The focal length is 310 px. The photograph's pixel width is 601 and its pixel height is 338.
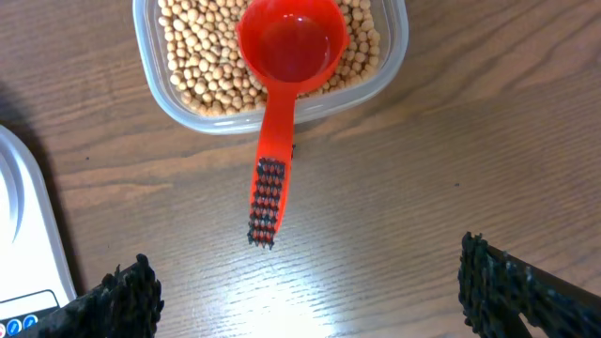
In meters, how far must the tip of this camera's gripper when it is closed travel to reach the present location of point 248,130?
0.113

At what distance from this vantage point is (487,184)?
24.8 centimetres

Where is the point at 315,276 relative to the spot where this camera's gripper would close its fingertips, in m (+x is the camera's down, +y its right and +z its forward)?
(0.056, 0.015, 0.158)

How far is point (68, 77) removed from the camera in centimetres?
25.6

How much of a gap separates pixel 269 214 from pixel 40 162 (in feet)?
0.731

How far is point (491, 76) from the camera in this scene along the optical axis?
247mm

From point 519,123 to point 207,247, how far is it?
0.911 ft

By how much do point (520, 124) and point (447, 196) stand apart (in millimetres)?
84

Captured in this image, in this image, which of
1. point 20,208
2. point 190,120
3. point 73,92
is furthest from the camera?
point 73,92

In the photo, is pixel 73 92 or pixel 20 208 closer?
pixel 20 208

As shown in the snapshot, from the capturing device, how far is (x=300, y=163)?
9.93 inches

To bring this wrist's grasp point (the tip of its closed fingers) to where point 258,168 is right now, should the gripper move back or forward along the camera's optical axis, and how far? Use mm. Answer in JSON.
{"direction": "forward", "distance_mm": 78}

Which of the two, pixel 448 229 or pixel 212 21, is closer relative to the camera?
pixel 212 21

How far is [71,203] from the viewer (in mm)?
258

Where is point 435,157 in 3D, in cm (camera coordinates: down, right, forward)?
(-0.8, 11.3, 24.9)

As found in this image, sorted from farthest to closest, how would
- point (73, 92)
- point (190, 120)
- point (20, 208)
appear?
point (73, 92)
point (20, 208)
point (190, 120)

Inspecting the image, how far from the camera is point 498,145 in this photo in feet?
0.812

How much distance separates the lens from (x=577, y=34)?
0.801 feet

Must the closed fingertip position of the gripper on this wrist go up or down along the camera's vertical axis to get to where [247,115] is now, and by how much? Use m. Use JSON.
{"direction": "up", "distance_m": 0.067}

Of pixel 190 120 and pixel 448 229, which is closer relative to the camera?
pixel 190 120

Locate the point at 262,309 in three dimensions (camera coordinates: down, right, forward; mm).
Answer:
(119, -29, 255)

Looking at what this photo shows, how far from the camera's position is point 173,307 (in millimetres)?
257

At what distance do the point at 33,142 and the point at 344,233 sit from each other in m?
0.275

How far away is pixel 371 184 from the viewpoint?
251 mm

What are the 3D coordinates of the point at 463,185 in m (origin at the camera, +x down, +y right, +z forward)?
(0.015, 0.136, 0.249)

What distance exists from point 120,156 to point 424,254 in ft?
0.877

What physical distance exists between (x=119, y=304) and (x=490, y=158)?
26.9cm
